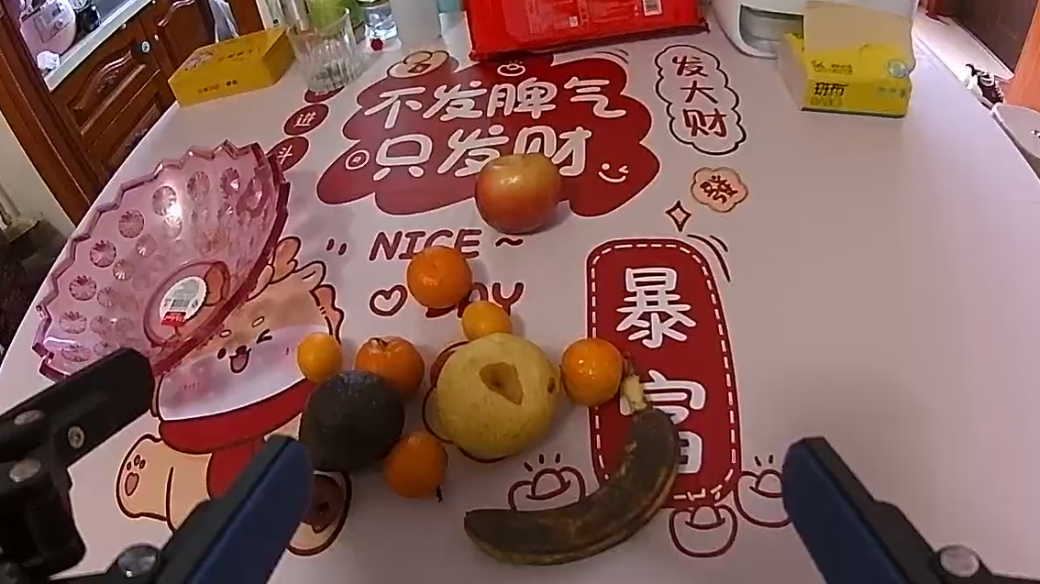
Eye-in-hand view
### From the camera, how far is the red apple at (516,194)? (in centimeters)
41.0 centimeters

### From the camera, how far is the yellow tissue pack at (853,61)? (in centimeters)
50.0 centimeters

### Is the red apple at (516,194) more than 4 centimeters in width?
yes

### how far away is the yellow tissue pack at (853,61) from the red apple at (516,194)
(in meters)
0.396 meters

